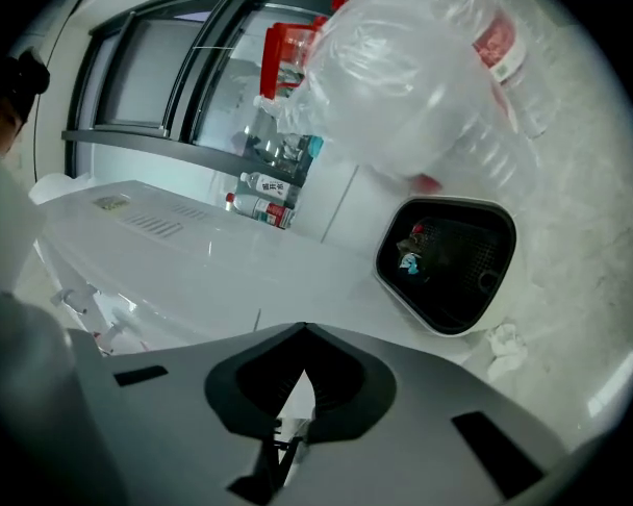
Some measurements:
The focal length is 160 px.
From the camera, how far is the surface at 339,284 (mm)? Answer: About 247 mm
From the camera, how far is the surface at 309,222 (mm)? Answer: About 452 mm
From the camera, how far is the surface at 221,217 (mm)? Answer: About 283 mm
